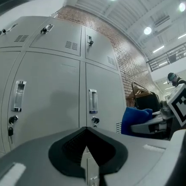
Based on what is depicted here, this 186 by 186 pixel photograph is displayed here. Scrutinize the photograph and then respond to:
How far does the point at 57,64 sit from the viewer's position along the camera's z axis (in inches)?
9.51

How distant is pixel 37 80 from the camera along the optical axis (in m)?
0.18

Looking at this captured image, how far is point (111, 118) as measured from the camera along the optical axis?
0.31 meters

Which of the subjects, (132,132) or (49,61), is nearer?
(132,132)

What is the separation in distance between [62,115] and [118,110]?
0.30 m

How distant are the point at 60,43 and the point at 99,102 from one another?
0.37 metres

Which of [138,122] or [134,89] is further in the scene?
[134,89]

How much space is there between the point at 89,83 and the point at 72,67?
0.359 feet

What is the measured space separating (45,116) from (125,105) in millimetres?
435

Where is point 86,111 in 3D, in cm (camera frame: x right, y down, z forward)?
(-2.6, 7.5, 25.4)

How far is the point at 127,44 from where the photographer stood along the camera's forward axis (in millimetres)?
2770

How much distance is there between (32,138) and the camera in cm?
12.7

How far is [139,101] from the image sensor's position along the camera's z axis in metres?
1.13

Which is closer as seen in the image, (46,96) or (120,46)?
(46,96)

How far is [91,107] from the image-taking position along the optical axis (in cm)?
27.1

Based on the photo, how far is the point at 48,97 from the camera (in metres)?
0.19

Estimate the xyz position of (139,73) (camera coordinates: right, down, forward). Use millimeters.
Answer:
(1846, -767, 2310)

